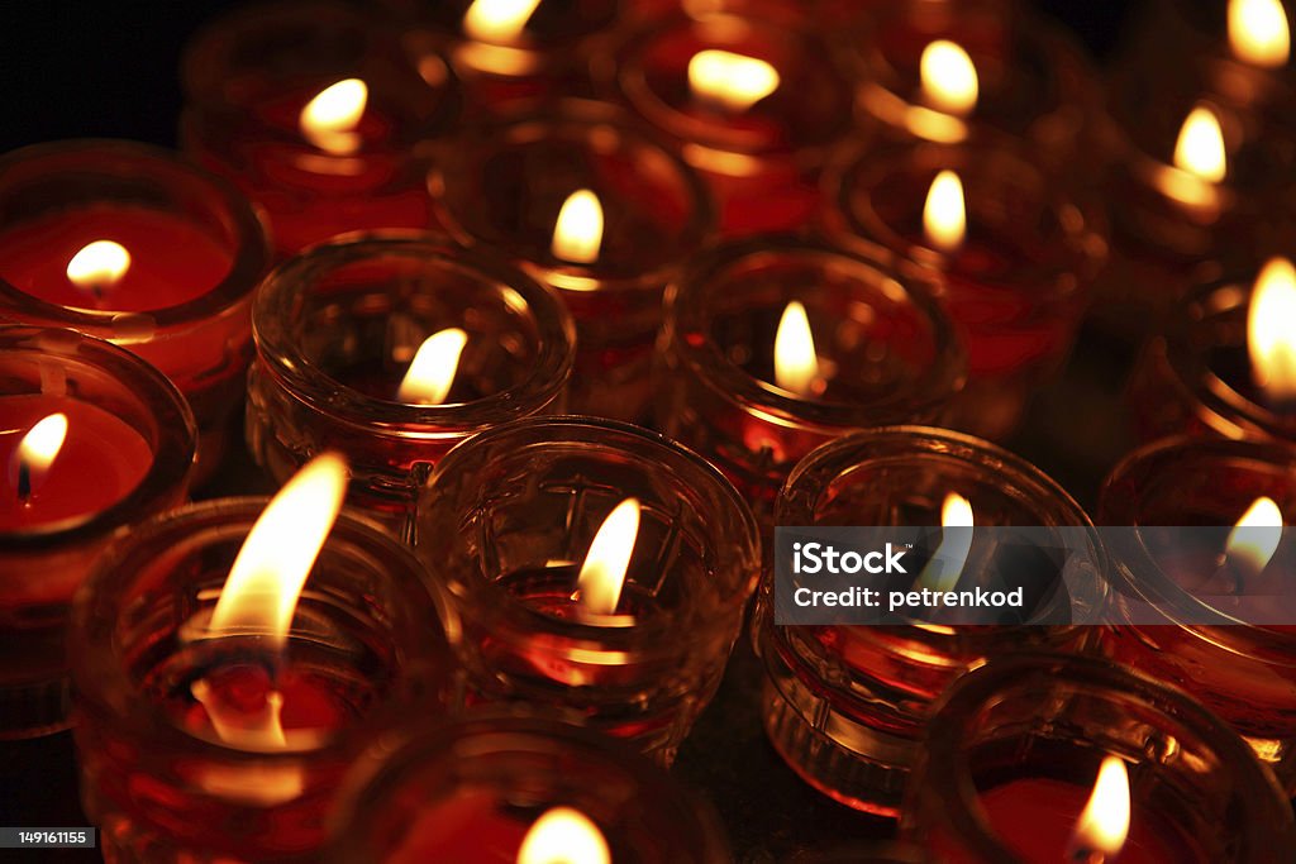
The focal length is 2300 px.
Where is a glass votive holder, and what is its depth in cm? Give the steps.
Pixel: (913, 663)
Endpoints: (808, 779), (997, 449)
Size in pixels = sqrt((997 - 808)^2 + (779 - 449)^2) = 380 px
Physical size ≈ 5.8 cm
Distance = focal length * physical size / size in pixels = 2300 * 5.8 / 380 = 35.1 cm
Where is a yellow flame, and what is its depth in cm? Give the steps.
Pixel: (281, 552)
Endpoints: (237, 631), (334, 454)
Size in pixels = sqrt((334 - 237)^2 + (631 - 454)^2) = 202 px
Physical size ≈ 2.8 cm
Distance = focal length * physical size / size in pixels = 2300 * 2.8 / 202 = 31.9 cm
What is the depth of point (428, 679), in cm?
30.5
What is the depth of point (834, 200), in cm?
42.4
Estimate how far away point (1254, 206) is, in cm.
45.6
